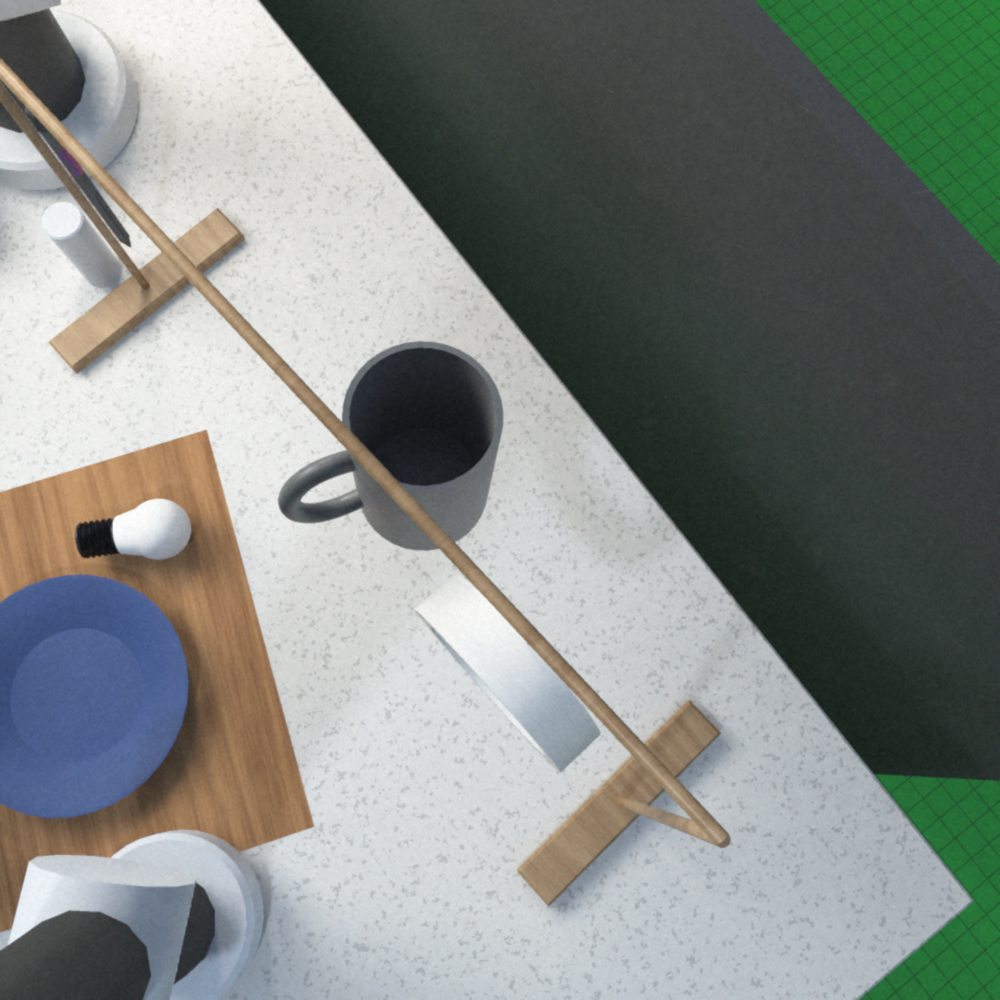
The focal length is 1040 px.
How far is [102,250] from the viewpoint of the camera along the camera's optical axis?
74.4cm

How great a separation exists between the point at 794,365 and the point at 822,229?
0.148 m

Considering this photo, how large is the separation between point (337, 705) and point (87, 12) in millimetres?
593

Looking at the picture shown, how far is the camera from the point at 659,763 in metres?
0.381

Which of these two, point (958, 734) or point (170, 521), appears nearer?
point (170, 521)

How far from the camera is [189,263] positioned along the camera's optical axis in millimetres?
428

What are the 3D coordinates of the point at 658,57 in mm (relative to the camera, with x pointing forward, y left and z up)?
(646, -99, 276)

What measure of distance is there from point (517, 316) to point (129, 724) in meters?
0.741

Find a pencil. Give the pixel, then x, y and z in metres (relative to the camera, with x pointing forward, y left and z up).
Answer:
(82, 181), at (0.522, 0.210, 0.160)

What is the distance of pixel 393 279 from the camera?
78.2cm

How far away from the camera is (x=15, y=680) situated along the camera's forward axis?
2.315 feet

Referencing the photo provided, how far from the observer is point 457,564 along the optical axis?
399 millimetres

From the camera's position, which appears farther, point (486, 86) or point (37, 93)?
point (486, 86)

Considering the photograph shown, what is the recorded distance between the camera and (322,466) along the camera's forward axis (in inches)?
17.33

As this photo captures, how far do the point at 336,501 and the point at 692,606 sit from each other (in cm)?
31.7

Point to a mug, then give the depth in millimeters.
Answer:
(417, 439), 541 millimeters

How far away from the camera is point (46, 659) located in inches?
27.91

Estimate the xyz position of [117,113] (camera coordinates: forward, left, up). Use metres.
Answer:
(0.779, 0.288, 0.291)

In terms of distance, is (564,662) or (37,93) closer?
(564,662)
